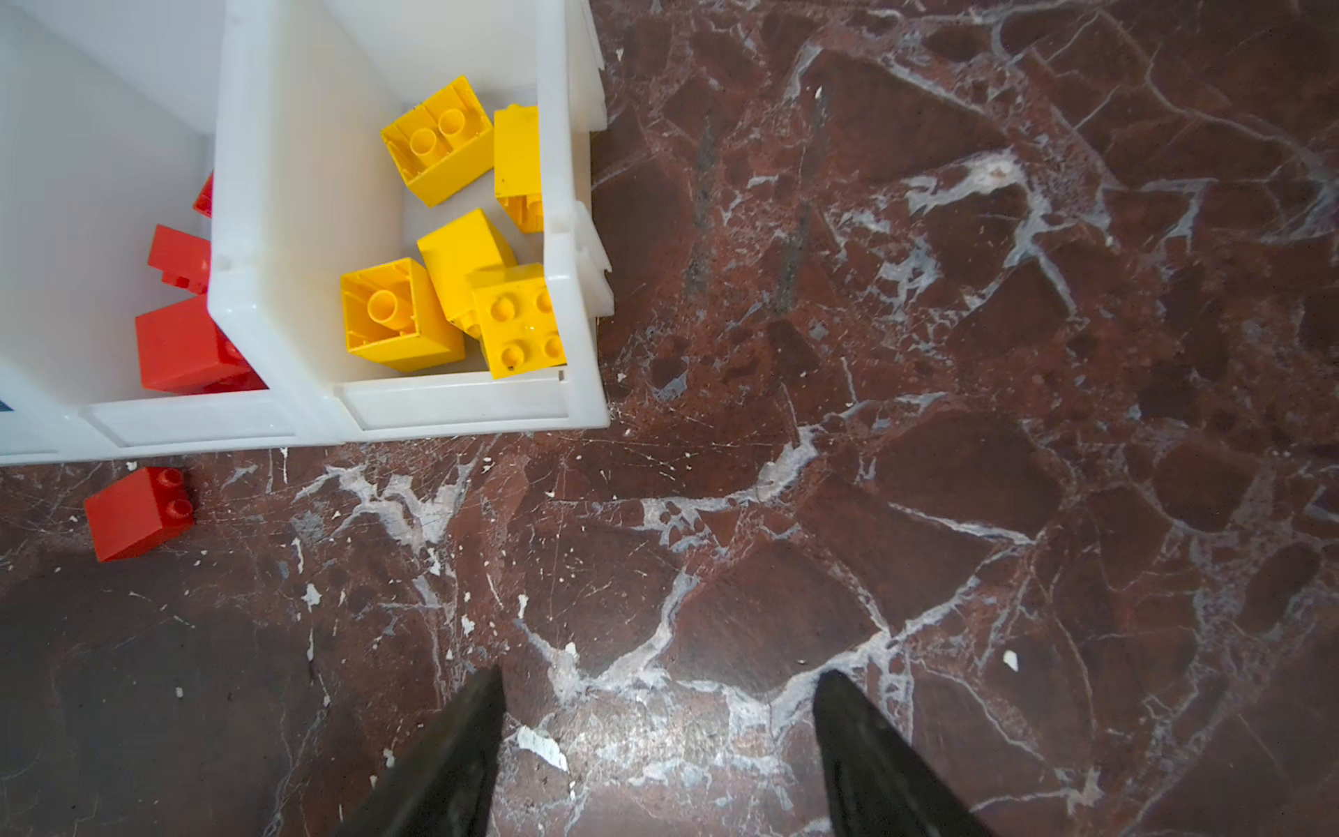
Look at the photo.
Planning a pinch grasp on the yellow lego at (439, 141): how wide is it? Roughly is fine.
Approx. 2 in.
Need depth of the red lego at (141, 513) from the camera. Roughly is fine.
Approx. 9 in.
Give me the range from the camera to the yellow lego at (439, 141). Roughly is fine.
Approx. 9 in.
